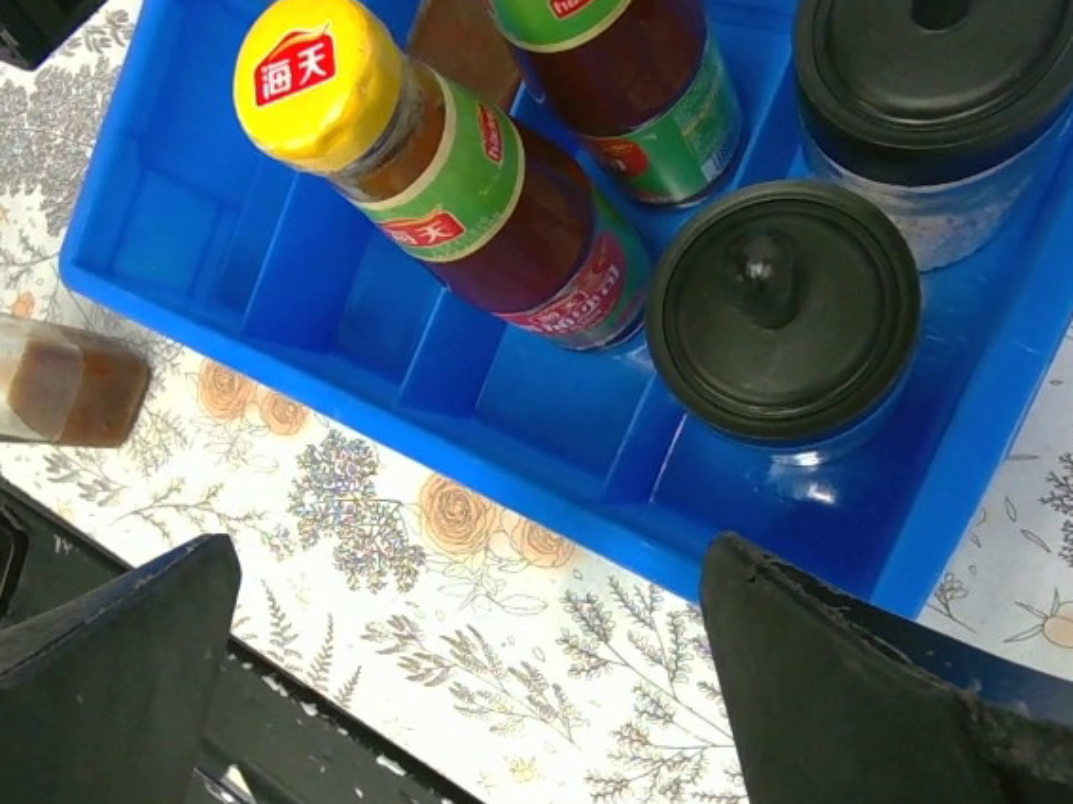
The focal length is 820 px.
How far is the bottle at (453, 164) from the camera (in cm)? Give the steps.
Real size ≈ 3.9 cm
Edge pixels: (396, 243), (495, 107)
Size in the image = √((495 - 396)² + (243 - 107)²) = 168 px
Depth = focal length · real size / size in the image = 820 · 3.9 / 168 = 19.0 cm
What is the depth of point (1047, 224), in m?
0.196
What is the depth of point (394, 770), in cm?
35.9
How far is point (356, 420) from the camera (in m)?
0.273
